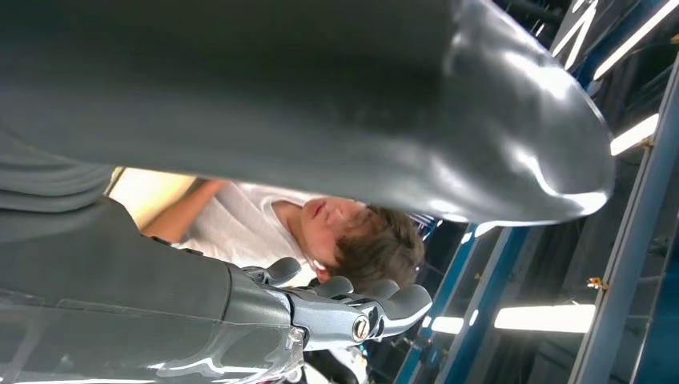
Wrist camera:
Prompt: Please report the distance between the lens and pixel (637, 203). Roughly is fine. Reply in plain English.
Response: Close to 7 ft.

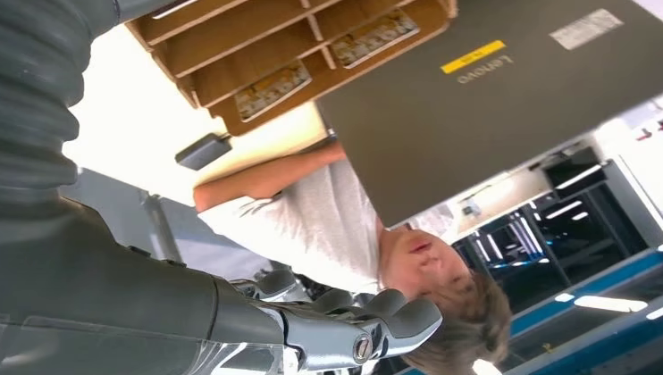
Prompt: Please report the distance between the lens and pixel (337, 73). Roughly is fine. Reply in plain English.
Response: Close to 1 ft.

